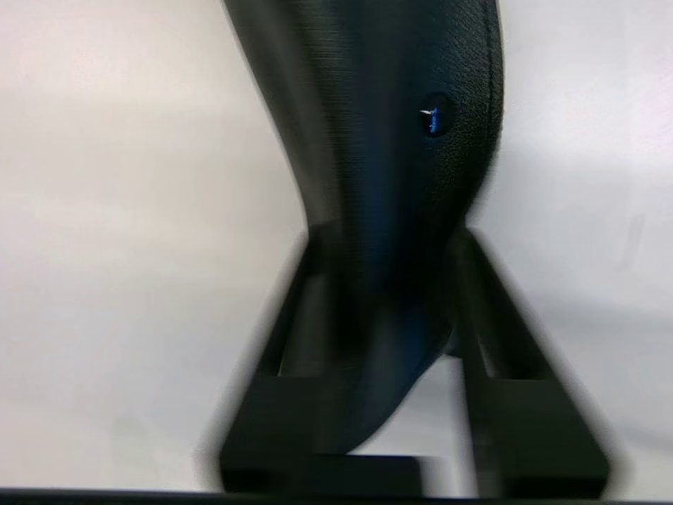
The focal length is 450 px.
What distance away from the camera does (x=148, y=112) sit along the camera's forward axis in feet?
0.617

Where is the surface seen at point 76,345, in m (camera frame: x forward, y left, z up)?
(0.215, 0.123, -0.044)

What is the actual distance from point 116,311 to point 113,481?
3.45 inches

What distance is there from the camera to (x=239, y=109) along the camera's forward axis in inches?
7.01

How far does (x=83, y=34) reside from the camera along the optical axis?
191 mm

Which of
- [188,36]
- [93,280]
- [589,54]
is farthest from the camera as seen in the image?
[93,280]

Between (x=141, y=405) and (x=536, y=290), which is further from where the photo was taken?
(x=141, y=405)

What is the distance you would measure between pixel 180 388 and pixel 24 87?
150 mm

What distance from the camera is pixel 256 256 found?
18.5cm

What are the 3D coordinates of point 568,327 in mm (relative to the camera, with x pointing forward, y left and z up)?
(161, -84, -27)

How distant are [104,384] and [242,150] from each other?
130 mm

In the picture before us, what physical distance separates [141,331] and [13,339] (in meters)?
0.073

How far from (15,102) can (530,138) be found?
0.218 meters

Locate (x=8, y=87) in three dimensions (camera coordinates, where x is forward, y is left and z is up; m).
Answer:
(0.203, 0.146, 0.074)

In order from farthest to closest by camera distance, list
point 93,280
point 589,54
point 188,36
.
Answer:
1. point 93,280
2. point 188,36
3. point 589,54

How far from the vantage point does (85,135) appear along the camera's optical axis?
19.7 cm

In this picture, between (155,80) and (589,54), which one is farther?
(155,80)

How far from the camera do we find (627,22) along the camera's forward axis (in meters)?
0.144

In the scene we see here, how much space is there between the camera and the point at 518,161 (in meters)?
0.158

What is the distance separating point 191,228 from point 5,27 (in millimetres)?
122

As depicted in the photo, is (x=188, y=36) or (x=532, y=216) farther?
(x=188, y=36)

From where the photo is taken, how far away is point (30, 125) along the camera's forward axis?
0.666 feet

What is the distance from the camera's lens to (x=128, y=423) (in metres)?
0.215
